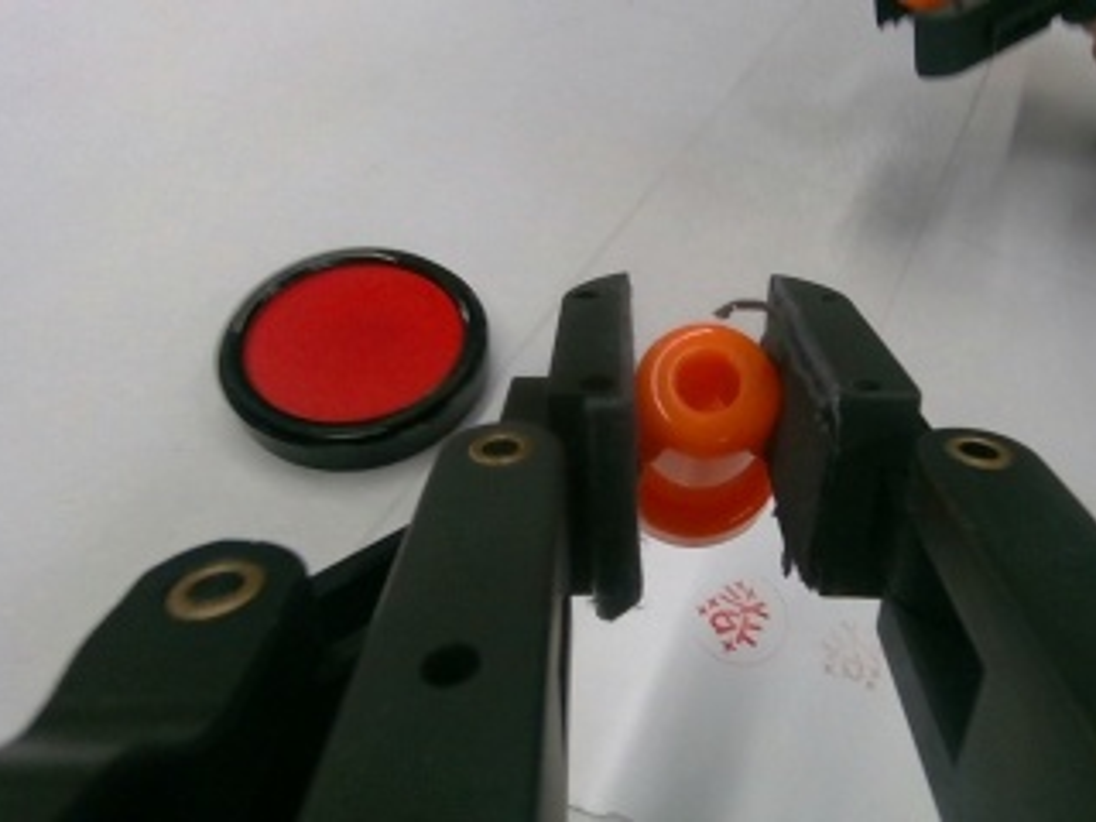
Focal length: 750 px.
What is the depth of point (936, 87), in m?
0.33
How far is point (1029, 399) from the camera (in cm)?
22.5
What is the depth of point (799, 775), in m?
0.15
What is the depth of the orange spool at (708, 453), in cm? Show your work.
Actual size ≈ 3.0 cm
Edges: (708, 327), (708, 542)
Apparent size = 542 − 327 = 215 px
Distance from the camera = focal length × actual size / apparent size = 750 × 3.0 / 215 = 10.5 cm
